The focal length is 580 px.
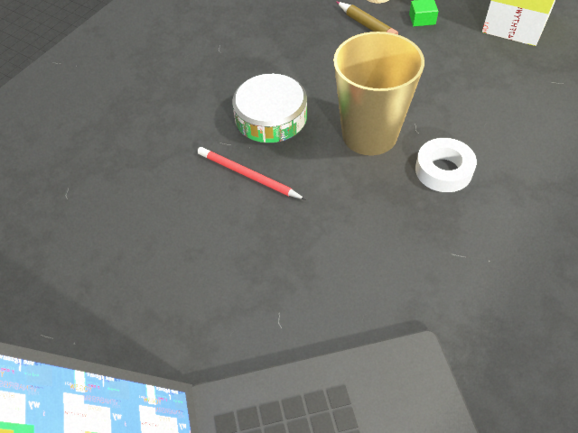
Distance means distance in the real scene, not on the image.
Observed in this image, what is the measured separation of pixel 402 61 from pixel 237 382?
0.36 m

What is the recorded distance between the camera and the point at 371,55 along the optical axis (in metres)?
0.62

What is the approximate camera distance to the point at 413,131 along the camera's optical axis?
2.175 feet

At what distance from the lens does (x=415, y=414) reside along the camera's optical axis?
0.47m

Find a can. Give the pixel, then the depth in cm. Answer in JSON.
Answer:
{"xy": [270, 108], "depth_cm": 64.3}

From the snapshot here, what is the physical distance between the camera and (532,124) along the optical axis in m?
0.66

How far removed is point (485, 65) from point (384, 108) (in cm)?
22.4

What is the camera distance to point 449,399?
0.48 m

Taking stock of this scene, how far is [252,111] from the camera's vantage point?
0.64 metres

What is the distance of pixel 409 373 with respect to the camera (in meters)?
0.49

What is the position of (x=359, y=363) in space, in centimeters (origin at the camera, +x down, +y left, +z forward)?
(12.5, -6.0, 49.5)

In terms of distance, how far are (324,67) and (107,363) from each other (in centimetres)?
44.0

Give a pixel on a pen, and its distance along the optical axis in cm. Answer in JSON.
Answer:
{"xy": [248, 173], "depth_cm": 62.5}

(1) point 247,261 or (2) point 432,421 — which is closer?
(2) point 432,421

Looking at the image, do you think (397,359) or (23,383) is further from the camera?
(397,359)

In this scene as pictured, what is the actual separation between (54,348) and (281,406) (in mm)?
217

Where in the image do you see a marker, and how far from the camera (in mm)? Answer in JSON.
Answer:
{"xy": [366, 19], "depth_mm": 762}

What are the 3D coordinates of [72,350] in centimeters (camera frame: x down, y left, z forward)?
(12.3, 19.8, 52.1)

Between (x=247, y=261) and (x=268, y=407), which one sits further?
(x=247, y=261)

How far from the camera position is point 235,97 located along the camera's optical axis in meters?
0.66
